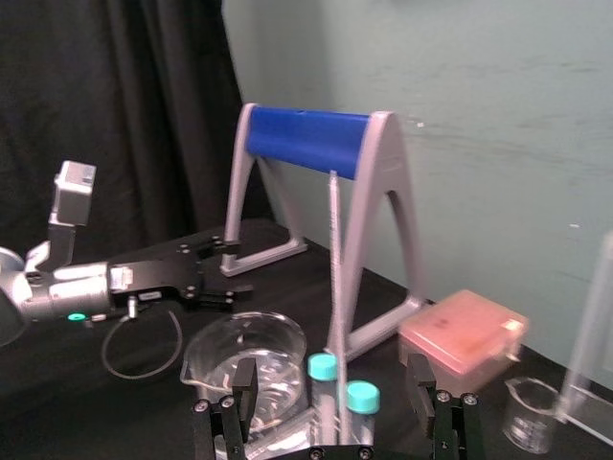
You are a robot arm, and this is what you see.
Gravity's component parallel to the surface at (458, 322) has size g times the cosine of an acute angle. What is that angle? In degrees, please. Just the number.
89

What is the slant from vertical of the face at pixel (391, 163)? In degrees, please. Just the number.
1

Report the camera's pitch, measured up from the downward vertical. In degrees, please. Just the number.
67

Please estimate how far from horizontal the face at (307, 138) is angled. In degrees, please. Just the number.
76

